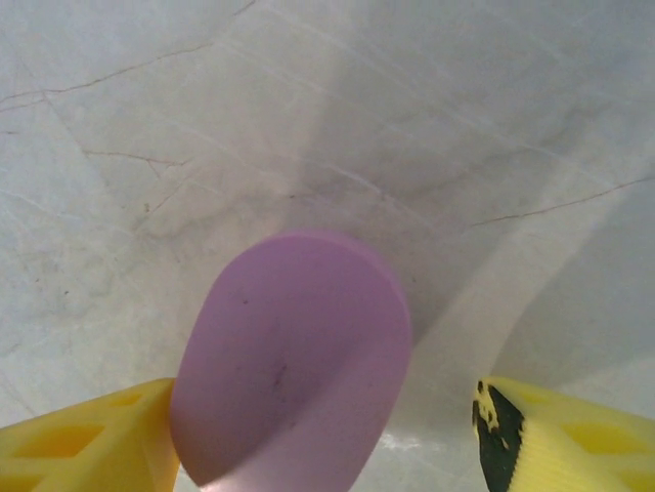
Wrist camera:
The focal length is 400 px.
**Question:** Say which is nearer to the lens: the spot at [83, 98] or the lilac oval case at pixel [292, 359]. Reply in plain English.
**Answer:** Closer: the lilac oval case at pixel [292, 359]

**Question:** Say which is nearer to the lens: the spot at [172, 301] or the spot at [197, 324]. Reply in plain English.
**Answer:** Closer: the spot at [197, 324]

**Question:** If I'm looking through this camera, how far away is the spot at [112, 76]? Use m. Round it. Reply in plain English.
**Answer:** Approximately 0.10 meters.

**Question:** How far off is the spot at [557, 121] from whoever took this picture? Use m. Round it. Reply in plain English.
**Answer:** Depth: 0.08 meters.

